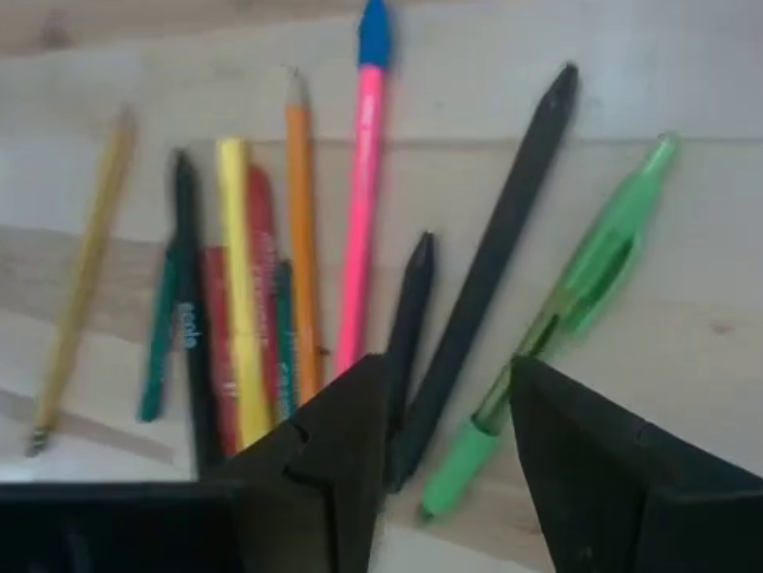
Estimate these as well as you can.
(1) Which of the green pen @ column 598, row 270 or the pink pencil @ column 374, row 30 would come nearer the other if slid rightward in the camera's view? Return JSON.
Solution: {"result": "the pink pencil"}
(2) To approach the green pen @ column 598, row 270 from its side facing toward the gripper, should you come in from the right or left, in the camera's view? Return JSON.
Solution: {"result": "left"}
